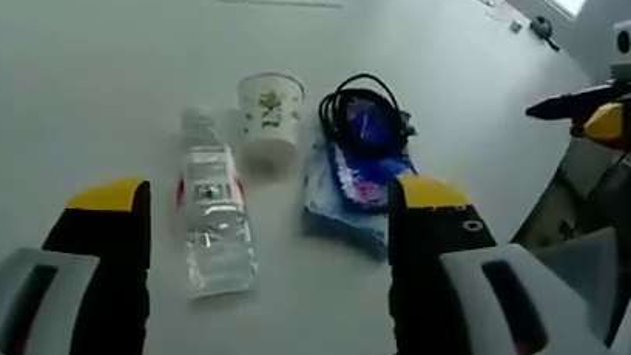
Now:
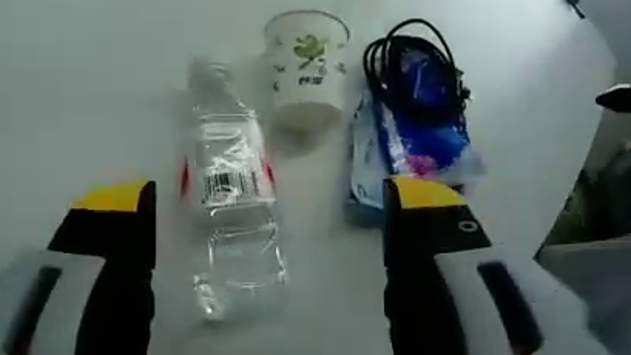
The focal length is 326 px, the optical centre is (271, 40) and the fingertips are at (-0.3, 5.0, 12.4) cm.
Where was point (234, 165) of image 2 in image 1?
[215, 180]
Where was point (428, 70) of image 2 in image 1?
[374, 115]
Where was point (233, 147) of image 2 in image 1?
[214, 168]
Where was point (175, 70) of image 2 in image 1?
[166, 116]
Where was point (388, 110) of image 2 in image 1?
[338, 148]
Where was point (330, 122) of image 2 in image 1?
[288, 157]
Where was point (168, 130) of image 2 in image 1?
[162, 160]
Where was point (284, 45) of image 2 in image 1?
[252, 99]
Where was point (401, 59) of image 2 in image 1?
[348, 108]
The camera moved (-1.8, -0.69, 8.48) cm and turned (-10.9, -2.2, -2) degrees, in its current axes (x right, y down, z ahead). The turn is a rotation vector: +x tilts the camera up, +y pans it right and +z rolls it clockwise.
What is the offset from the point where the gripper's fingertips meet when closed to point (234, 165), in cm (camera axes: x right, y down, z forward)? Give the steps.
Match in image 1: (215, 180)
Lens distortion: too large to triangulate
Depth by eye ~ 16.2 cm
Right of the camera ~ -1.9 cm
Down from the camera ~ 6.6 cm
From the fingertips = (right, down, depth) - fingertips = (-1.9, 6.6, 16.2) - (-0.3, 5.0, 12.4) = (-1.6, 1.6, 3.8) cm
Would closing now pinch that exact spot? no
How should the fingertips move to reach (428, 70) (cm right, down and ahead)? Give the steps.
Match in image 1: (374, 115)
Lens distortion: too large to triangulate
Depth by eye ~ 29.7 cm
Right of the camera ~ 15.7 cm
Down from the camera ~ 3.0 cm
From the fingertips = (right, down, depth) - fingertips = (15.7, 3.0, 29.7) - (-0.3, 5.0, 12.4) = (16.0, -2.0, 17.3) cm
Would closing now pinch that exact spot? no
